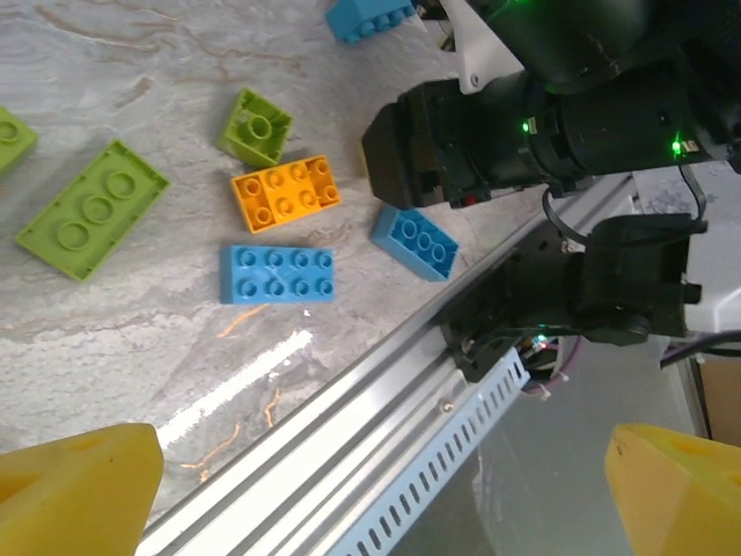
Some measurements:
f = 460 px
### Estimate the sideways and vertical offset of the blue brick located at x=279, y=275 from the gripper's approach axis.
6 centimeters to the left, then 4 centimeters down

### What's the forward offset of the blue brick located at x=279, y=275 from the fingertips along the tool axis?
about 16 centimeters

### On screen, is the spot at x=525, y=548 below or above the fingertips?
below

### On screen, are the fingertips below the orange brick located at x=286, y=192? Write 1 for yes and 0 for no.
1

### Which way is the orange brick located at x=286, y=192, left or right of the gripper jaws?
left

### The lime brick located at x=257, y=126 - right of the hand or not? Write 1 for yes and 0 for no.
0

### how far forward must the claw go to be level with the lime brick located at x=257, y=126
about 20 centimeters

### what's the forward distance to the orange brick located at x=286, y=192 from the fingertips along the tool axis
about 19 centimeters

